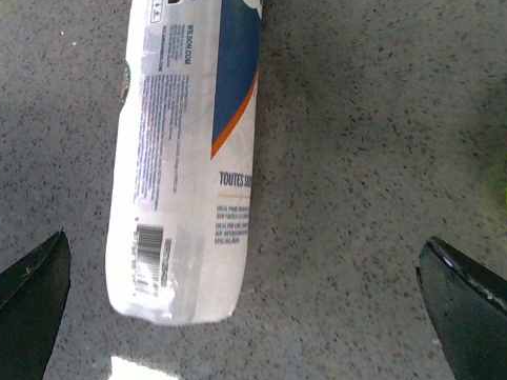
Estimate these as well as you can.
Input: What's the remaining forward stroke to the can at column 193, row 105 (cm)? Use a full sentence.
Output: Along the tool axis, the can at column 193, row 105 sits beyond the tool tip by 10.6cm.
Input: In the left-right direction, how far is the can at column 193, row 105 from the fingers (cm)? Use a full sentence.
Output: The TCP must translate sideways to align with the can at column 193, row 105, by 1.3cm to the left.
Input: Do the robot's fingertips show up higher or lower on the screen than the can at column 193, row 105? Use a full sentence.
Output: In the image, the robot's fingertips appear lower than the can at column 193, row 105.
